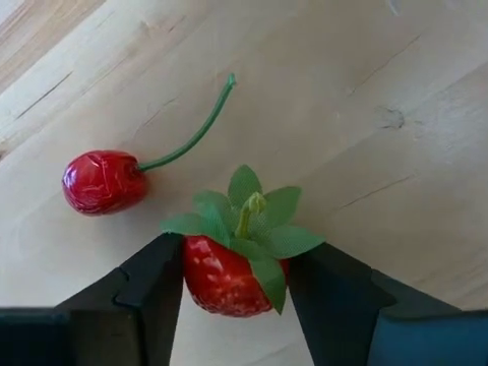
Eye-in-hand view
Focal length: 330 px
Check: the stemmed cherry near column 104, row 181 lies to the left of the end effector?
Yes

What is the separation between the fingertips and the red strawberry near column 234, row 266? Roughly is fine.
2 cm

